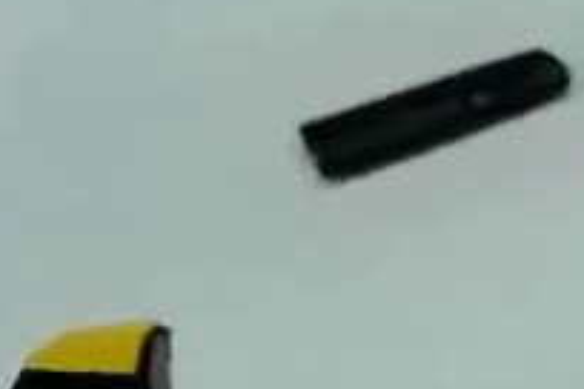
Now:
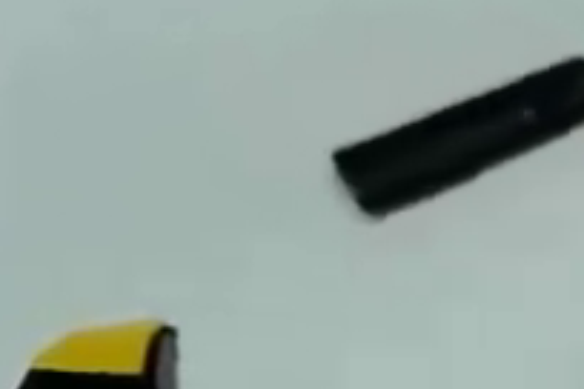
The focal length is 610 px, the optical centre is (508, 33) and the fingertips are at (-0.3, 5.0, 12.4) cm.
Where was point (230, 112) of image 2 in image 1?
[219, 102]
